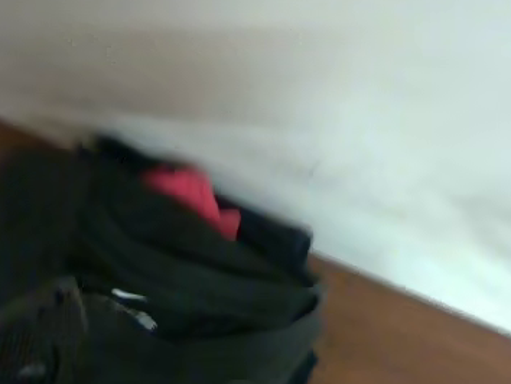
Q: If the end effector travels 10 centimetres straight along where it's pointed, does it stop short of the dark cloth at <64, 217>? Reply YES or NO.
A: YES
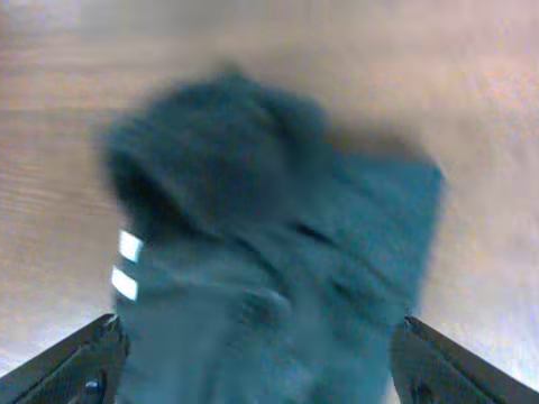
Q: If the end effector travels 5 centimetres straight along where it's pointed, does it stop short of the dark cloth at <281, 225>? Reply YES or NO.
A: YES
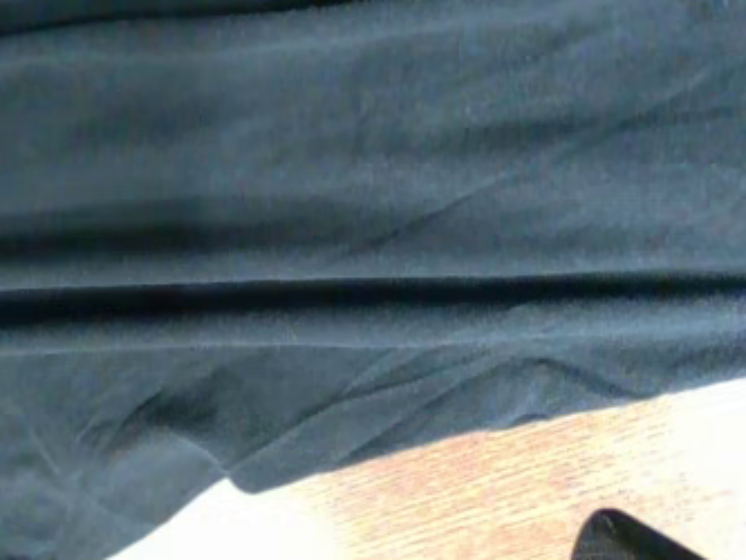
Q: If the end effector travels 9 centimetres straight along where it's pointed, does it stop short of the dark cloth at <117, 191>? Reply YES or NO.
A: YES
